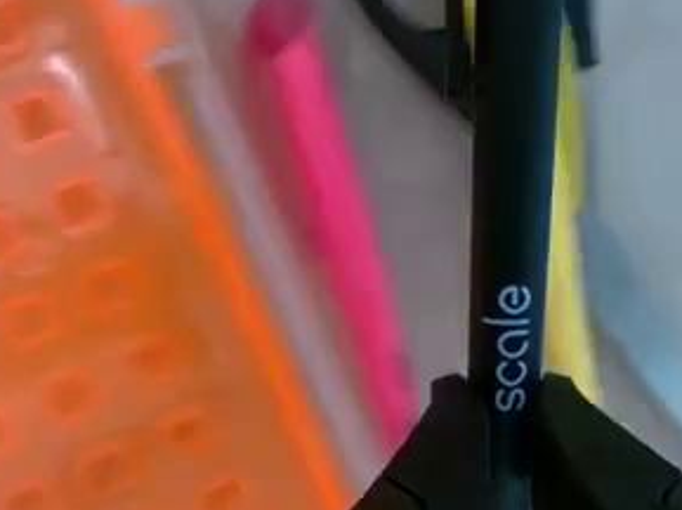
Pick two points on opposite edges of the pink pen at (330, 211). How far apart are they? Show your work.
Actual size ≈ 1.4 cm
Opposite edges: (289, 223), (364, 202)
Apparent size = √((364 - 289)² + (223 - 202)²) = 78 px
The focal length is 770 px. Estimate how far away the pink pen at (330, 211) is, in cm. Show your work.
Depth = focal length × actual size / apparent size = 770 × 1.4 / 78 = 13.8 cm
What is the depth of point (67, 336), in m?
0.13
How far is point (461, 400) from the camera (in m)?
0.10
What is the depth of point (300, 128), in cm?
13.6
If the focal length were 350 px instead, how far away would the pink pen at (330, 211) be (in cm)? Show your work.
Depth = focal length × actual size / apparent size = 350 × 1.4 / 78 = 6.3 cm
